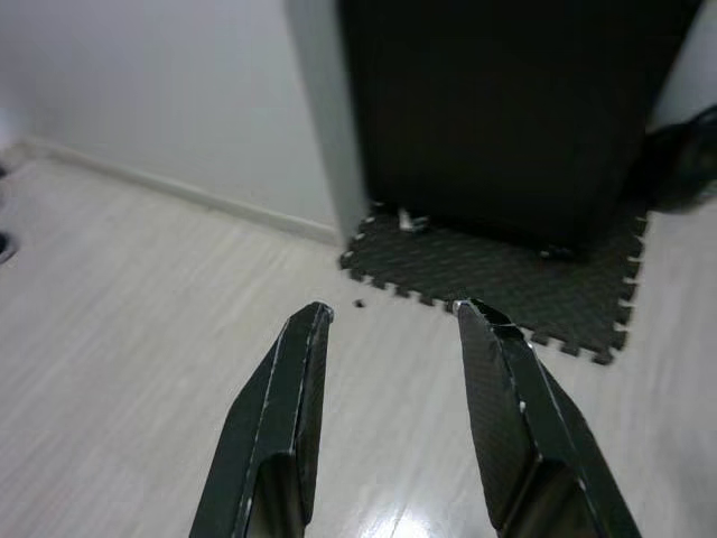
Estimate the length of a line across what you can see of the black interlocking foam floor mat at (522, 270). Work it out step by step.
Physical span ≈ 56.9 cm
Edge pixels: (354, 237), (634, 292)
Span in the image = √((634 − 354)² + (292 − 237)²) = 285 px
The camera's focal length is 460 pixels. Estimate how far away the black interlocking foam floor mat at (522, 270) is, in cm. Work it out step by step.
Distance from the camera = focal length × physical span ÷ span in the image = 460 × 56.9 ÷ 285 = 91.8 cm
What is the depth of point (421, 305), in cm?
91.1
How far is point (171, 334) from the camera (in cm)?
98.3
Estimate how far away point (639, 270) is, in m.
0.894
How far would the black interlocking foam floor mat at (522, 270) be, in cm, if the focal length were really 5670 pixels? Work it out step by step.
Distance from the camera = focal length × physical span ÷ span in the image = 5670 × 56.9 ÷ 285 = 1132.0 cm
